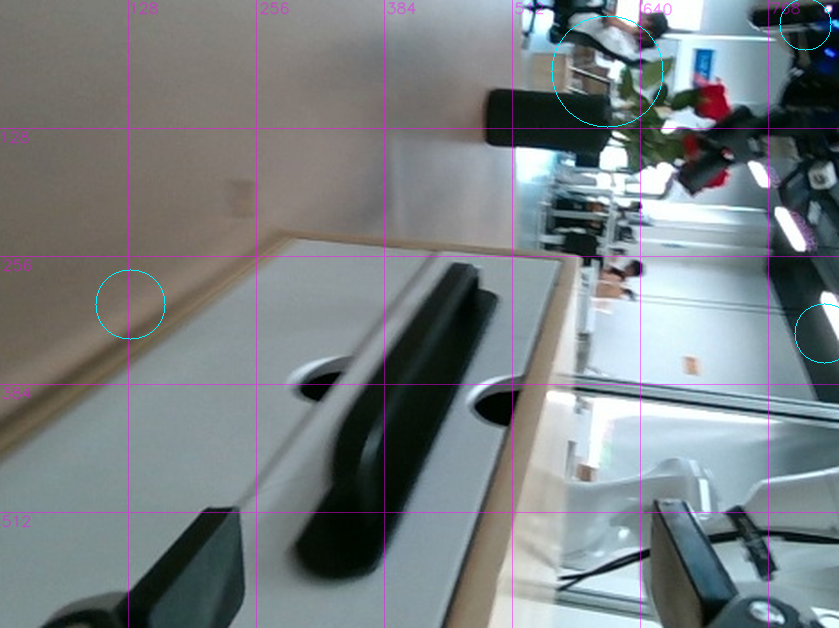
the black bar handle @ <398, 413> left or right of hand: left
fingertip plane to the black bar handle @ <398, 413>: 9 centimetres
